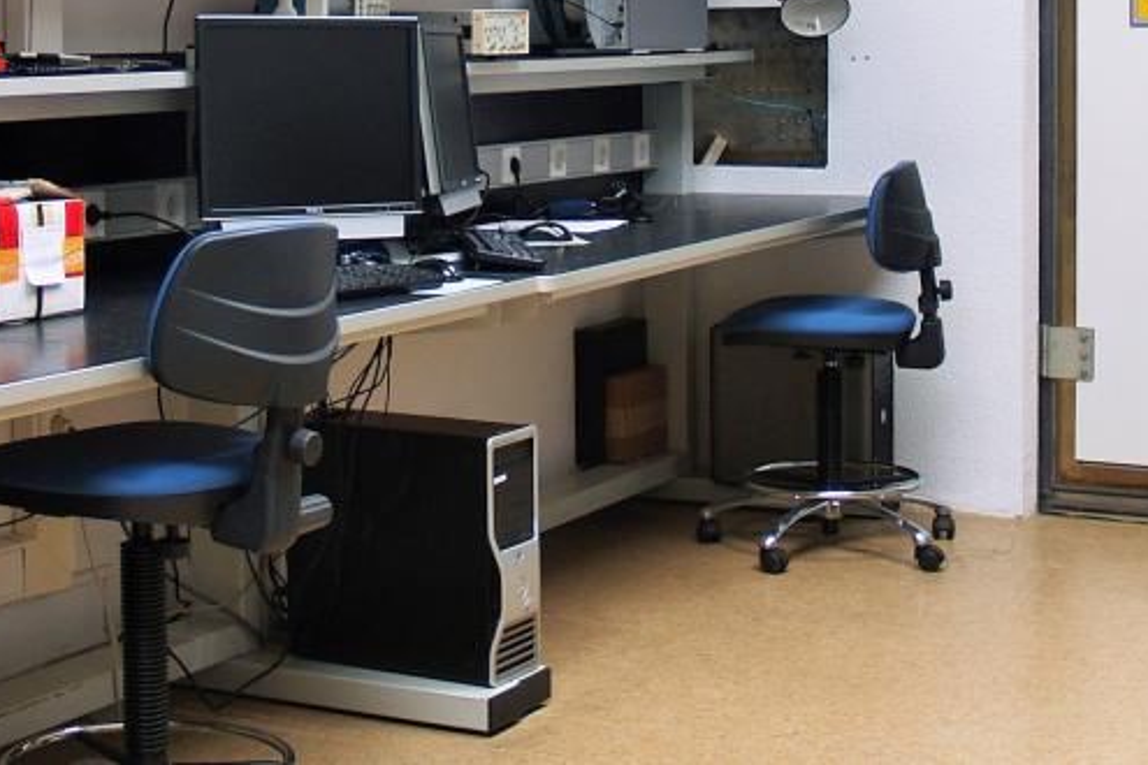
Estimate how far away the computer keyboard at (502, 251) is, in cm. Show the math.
Endpoints: (462, 251), (544, 261)
Actual size ≈ 13.8 cm
Size in pixels = √((544 - 462)² + (261 - 251)²) = 83 px
Focal length ≈ 2310 px
Depth = focal length × actual size / size in pixels = 2310 × 13.8 / 83 = 384.1 cm
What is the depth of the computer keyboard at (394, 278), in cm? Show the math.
Endpoints: (336, 280), (451, 280)
Actual size ≈ 17.9 cm
Size in pixels = 451 - 336 = 115 px
Depth = focal length × actual size / size in pixels = 2310 × 17.9 / 115 = 359.6 cm
